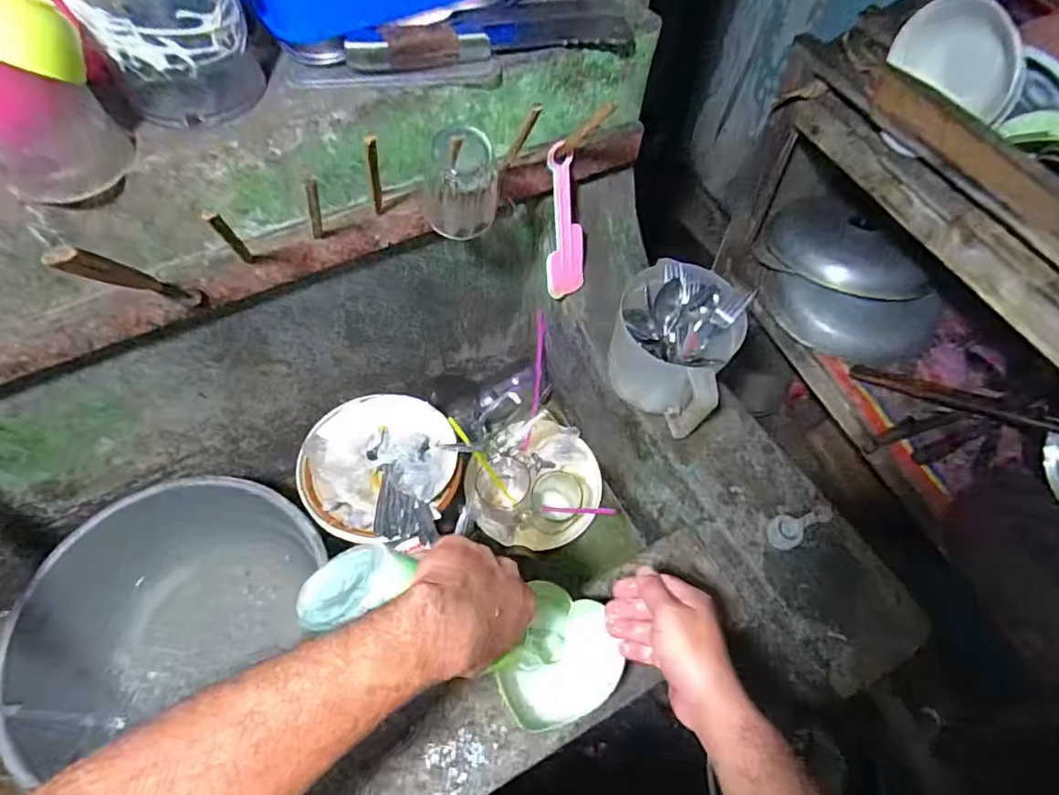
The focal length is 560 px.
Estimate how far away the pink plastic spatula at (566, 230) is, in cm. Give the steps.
Edge pixels: (565, 140), (565, 297)
Physical size ≈ 19.1 cm
Apparent size = 297 − 140 = 157 px
Depth = focal length × physical size ÷ apparent size = 560 × 19.1 ÷ 157 = 68.1 cm
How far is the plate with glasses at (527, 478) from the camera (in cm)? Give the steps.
Edge pixels: (543, 409), (543, 552)
Physical size ≈ 23.0 cm
Apparent size = 552 − 409 = 143 px
Depth = focal length × physical size ÷ apparent size = 560 × 23.0 ÷ 143 = 90.1 cm
